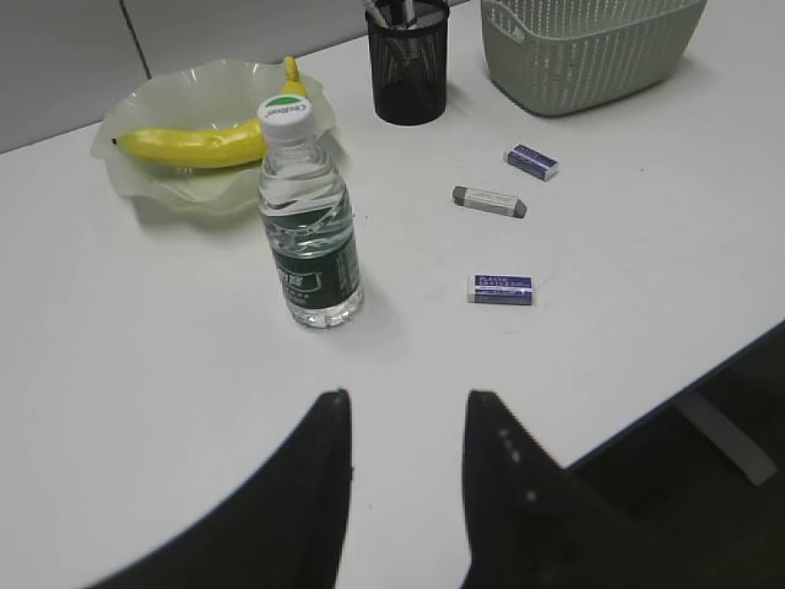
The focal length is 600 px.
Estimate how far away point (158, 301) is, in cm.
46.8
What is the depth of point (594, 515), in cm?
7.5
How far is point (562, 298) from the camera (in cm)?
44.7
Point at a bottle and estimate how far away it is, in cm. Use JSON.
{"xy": [310, 233], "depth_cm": 36.3}
